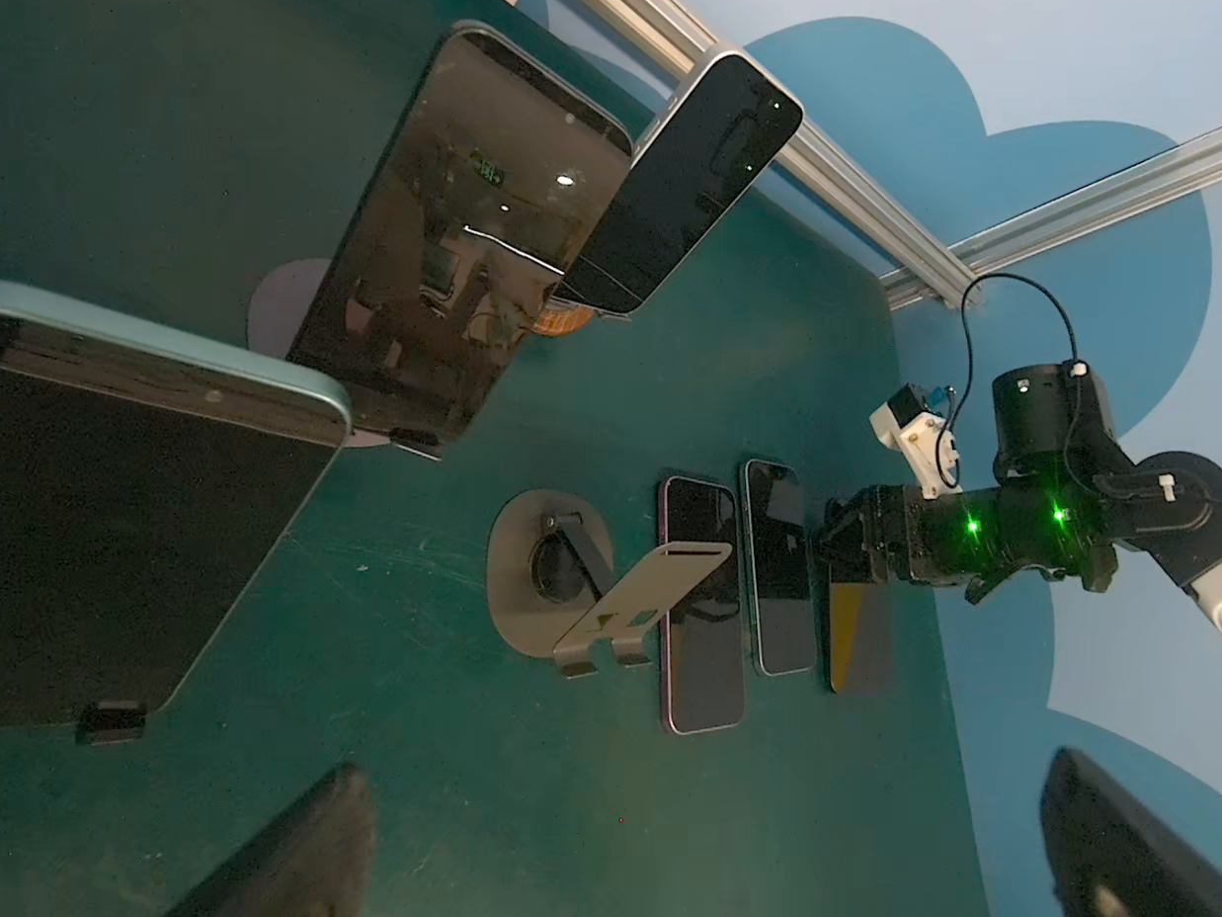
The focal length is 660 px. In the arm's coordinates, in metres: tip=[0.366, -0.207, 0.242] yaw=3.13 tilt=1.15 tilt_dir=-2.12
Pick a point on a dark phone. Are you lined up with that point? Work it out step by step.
Dark phone: at (774, 561)
Where the gripper would land if it went straight down: (202, 763)
Gap right in the image: about 0.332 m
Gap up in the image: about 0.117 m
Image right, in the arm's axes = (cos(yaw), sin(yaw)) = (cos(3.13), sin(3.13)) = (-1.000, 0.012)
Image up, in the arm's axes = (-sin(yaw), cos(yaw)) = (-0.012, -1.000)
Move = gap right * image right + gap up * image up = 0.332 * (-1.000, 0.012) + 0.117 * (-0.012, -1.000) = (-0.333, -0.113) m
Goal = tip + move = (0.366, -0.207) + (-0.333, -0.113) = (0.033, -0.320) m
Length of the move = sqrt((-0.333)^2 + (-0.113)^2) = 0.352 m
Lined up (within 0.02 m)? 0.352 >= 0.02, so no
